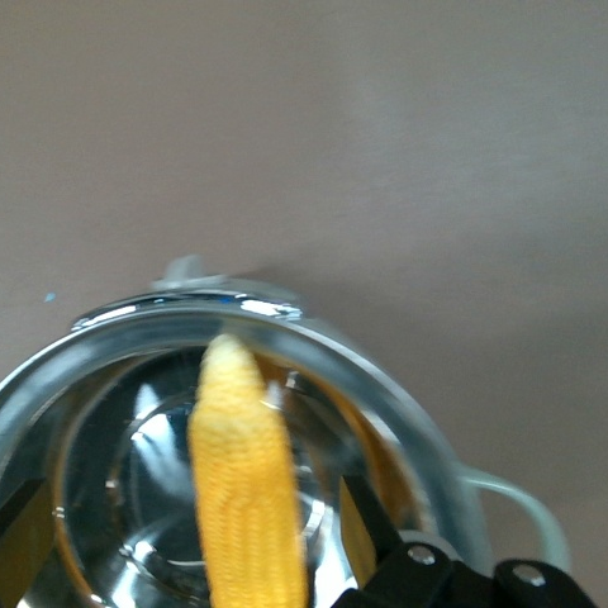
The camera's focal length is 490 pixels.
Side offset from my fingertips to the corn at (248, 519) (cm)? 1.8 cm right.
